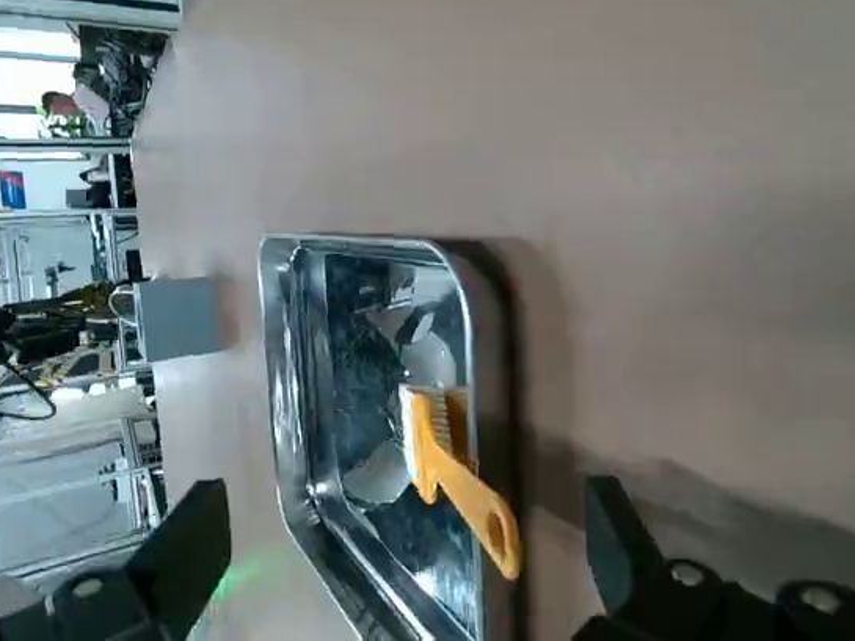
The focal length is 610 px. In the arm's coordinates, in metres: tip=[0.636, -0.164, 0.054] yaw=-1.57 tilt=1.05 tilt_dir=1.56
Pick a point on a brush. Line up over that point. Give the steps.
Brush: pixel (447, 472)
Spot straight below the gripper: (577, 436)
Offset right in the picture: about -0.043 m
Offset up in the picture: about -0.023 m
Picture right, in the arm's axes = (cos(yaw), sin(yaw)) = (cos(-1.57), sin(-1.57)) = (0.001, -1.000)
Picture up, in the arm's axes = (-sin(yaw), cos(yaw)) = (1.000, 0.001)
Move = offset right * picture right + offset up * picture up = -0.043 * (0.001, -1.000) + (-0.023) * (1.000, 0.001) = (-0.023, 0.043) m
Goal = tip + move = (0.636, -0.164) + (-0.023, 0.043) = (0.613, -0.121) m
Distance to move = sqrt((-0.023)^2 + 0.043^2) = 0.049 m
Lined up before moving (within 0.02 m)? 0.049 >= 0.02, so no
